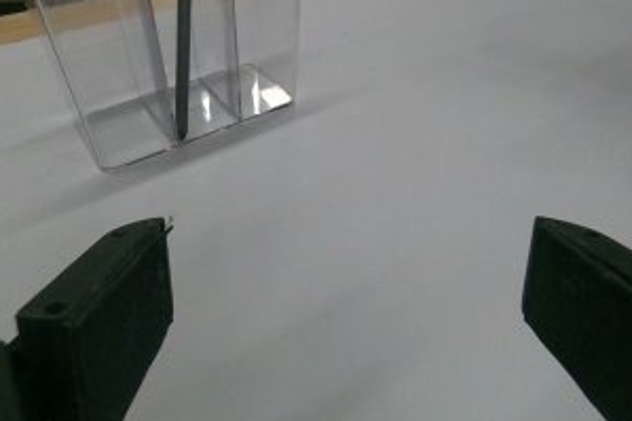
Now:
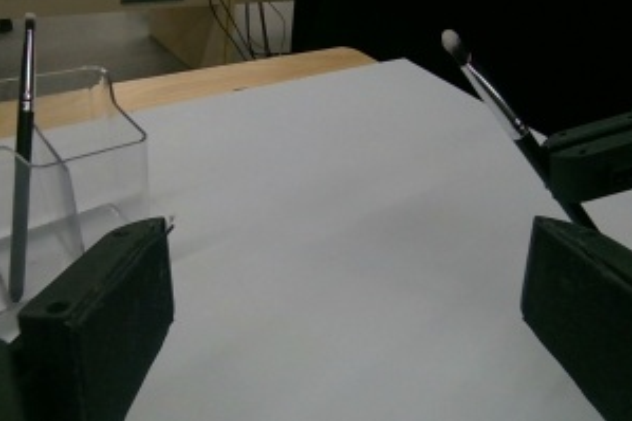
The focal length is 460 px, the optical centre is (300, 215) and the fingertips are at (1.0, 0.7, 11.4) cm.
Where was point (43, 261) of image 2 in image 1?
[200, 109]
